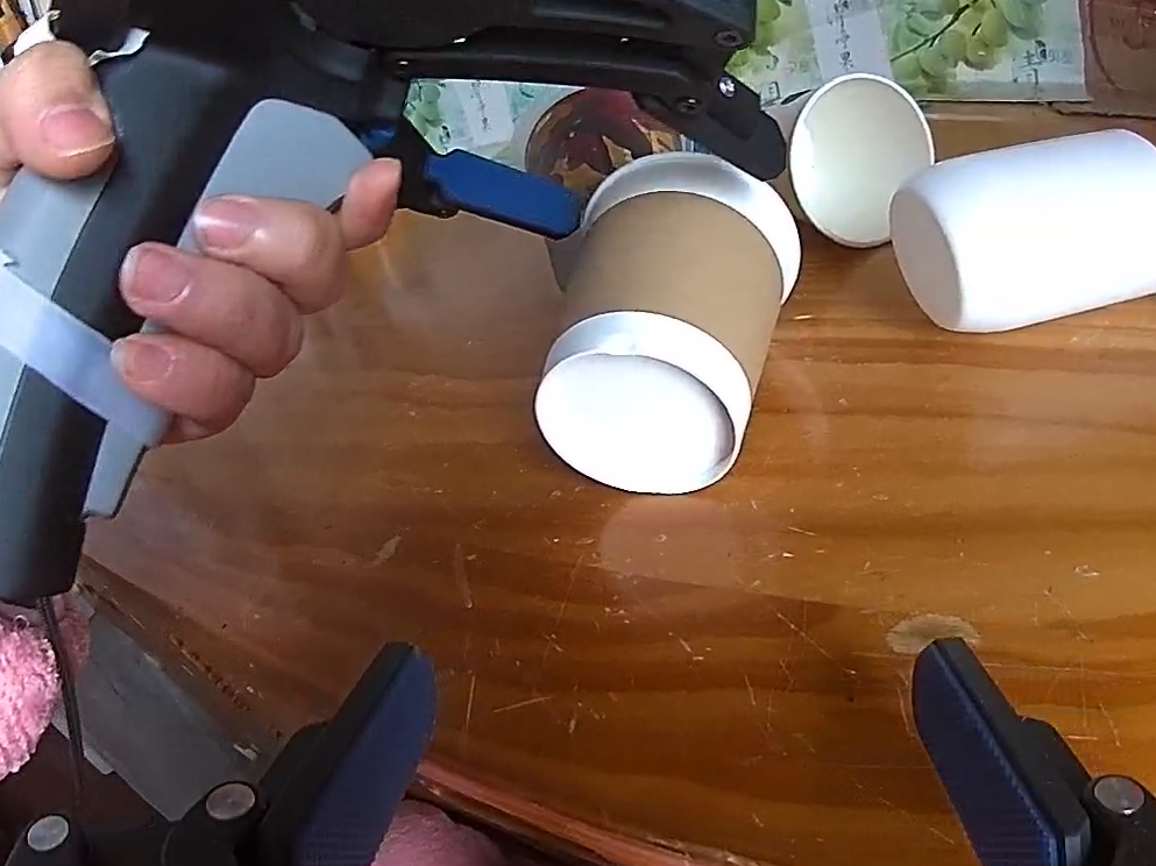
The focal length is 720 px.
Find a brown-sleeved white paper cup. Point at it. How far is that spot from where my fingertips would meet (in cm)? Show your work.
Where the fingertips would meet: pixel (683, 653), depth ≈ 12.9 cm
Brown-sleeved white paper cup: pixel (681, 276), depth ≈ 17.5 cm
Ahead = object depth - fingertip depth = 17.5 - 12.9 = 4.6 cm
Right of the fingertips ≈ 0.0 cm
Down from the fingertips ≈ -8.1 cm
Distance = √(ahead² + right² + down²) = √(4.6² + 0.0² + (-8.1)²) = 9.3 cm
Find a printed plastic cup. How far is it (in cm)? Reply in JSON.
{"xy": [856, 135], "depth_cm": 26.0}
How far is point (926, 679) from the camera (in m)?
0.11
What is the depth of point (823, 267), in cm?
27.9
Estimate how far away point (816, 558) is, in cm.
16.4
